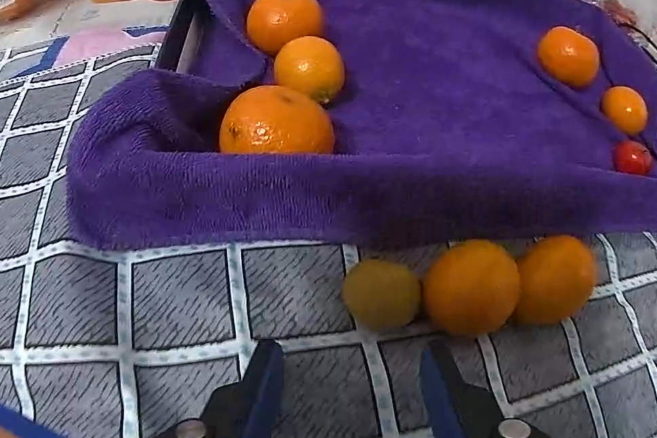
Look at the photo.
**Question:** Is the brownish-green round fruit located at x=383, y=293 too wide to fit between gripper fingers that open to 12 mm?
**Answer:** yes

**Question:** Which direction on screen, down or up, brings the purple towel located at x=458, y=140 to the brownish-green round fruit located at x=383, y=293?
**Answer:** down

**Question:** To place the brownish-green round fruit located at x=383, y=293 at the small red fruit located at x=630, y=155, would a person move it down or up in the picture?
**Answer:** up

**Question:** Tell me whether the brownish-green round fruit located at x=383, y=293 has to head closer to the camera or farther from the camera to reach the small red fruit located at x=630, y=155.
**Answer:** farther

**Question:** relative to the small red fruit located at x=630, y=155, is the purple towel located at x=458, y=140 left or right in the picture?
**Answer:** left

